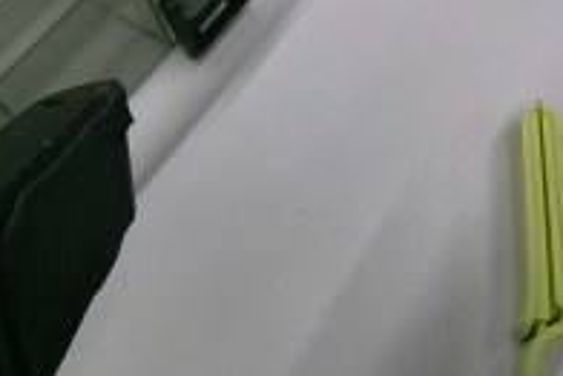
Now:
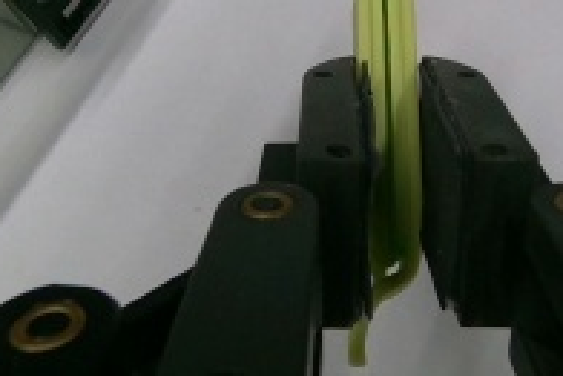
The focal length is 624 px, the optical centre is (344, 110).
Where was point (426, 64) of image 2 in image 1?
moved
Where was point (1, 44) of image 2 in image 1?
[142, 51]
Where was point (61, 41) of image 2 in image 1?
[195, 53]
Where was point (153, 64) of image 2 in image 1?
[271, 81]
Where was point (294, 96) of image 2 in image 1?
[395, 121]
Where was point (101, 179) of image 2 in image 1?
[221, 177]
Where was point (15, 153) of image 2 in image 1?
[148, 147]
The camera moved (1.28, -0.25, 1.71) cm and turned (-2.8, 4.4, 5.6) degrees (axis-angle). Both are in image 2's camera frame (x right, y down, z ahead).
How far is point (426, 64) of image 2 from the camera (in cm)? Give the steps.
Same point in image 1: it moved, so can't triangulate
Estimated depth ≈ 10.0 cm
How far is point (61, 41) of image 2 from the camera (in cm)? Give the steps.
Same point in image 1: (195, 53)
Lens distortion: small
Corrected for the turn = (195, 53) rotated by (2.8, -4.4, -5.6) degrees = (136, 38)
Shift in x = 136 - 61 = 75 px
Pixels from centre = 136 - 344 = -208 px
Depth = (focal length * move right - pixels from centre * move ahead) / shift = (624 * 1.28 - (-208) * 1.71) / 75 = (798.72 - (-355.68)) / 75 = 1154.4 / 75 = 15.4 cm
